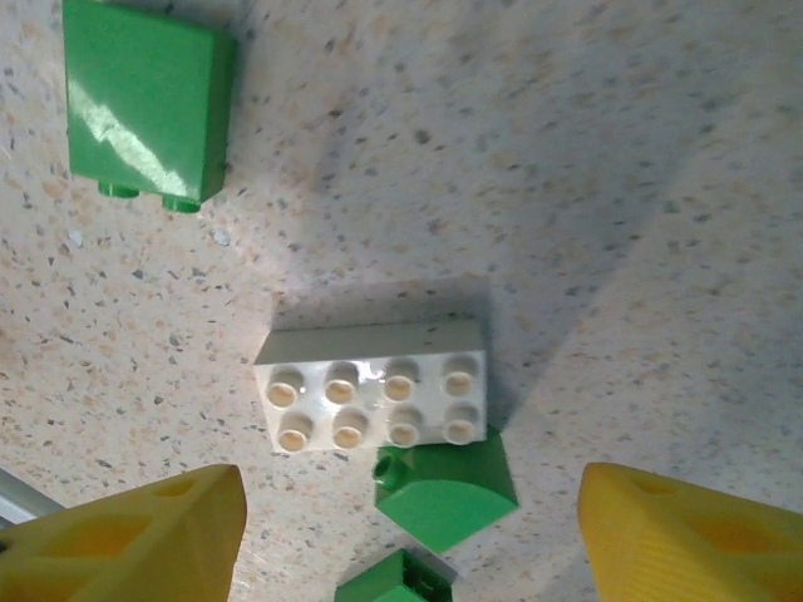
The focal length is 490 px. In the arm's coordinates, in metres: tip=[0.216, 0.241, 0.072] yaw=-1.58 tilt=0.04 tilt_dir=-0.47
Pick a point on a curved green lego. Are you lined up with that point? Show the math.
Curved green lego: at (446, 493)
Where the gripper would land: (406, 364)
Gap right in the picture: about 0.011 m
Gap up in the picture: about -0.036 m
Picture right, in the arm's axes = (cos(yaw), sin(yaw)) = (cos(-1.58), sin(-1.58)) = (-0.009, -1.000)
Picture up, in the arm's axes = (-sin(yaw), cos(yaw)) = (1.000, -0.009)
Move = gap right * picture right + gap up * picture up = 0.011 * (-0.009, -1.000) + (-0.036) * (1.000, -0.009) = (-0.036, -0.011) m
New position = tip + move = (0.216, 0.241) + (-0.036, -0.011) = (0.180, 0.230) m
Length of the move = sqrt((-0.036)^2 + (-0.011)^2) = 0.038 m
Lined up (within 0.02 m)? 0.038 >= 0.02, so no
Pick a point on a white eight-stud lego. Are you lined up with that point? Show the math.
White eight-stud lego: at (372, 399)
Where the gripper would land: (406, 364)
Gap right in the picture: about -0.010 m
Gap up in the picture: about -0.011 m
Picture right, in the arm's axes = (cos(yaw), sin(yaw)) = (cos(-1.58), sin(-1.58)) = (-0.009, -1.000)
Picture up, in the arm's axes = (-sin(yaw), cos(yaw)) = (1.000, -0.009)
Move = gap right * picture right + gap up * picture up = -0.010 * (-0.009, -1.000) + (-0.011) * (1.000, -0.009) = (-0.011, 0.010) m
New position = tip + move = (0.216, 0.241) + (-0.011, 0.010) = (0.205, 0.251) m
Length of the move = sqrt((-0.011)^2 + 0.010^2) = 0.015 m
Lined up (within 0.02 m)? 0.015 < 0.02, so yes
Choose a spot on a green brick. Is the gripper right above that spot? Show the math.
Green brick: at (148, 100)
Where the gripper would land: (406, 364)
Gap right in the picture: about -0.057 m
Gap up in the picture: about 0.067 m
Picture right, in the arm's axes = (cos(yaw), sin(yaw)) = (cos(-1.58), sin(-1.58)) = (-0.009, -1.000)
Picture up, in the arm's axes = (-sin(yaw), cos(yaw)) = (1.000, -0.009)
Move = gap right * picture right + gap up * picture up = -0.057 * (-0.009, -1.000) + 0.067 * (1.000, -0.009) = (0.068, 0.056) m
New position = tip + move = (0.216, 0.241) + (0.068, 0.056) = (0.284, 0.297) m
Length of the move = sqrt(0.068^2 + 0.056^2) = 0.088 m
Lined up (within 0.02 m)? 0.088 >= 0.02, so no
